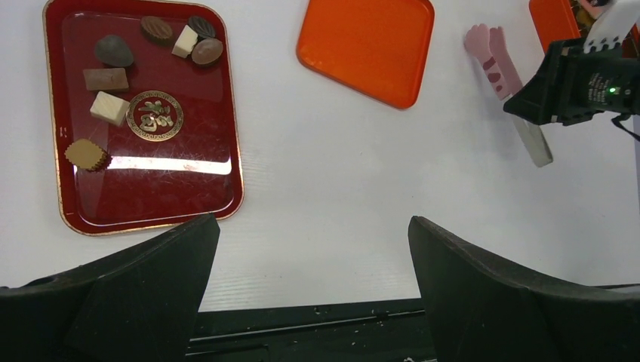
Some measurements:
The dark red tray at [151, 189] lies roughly 26.1 centimeters from the fingertips.
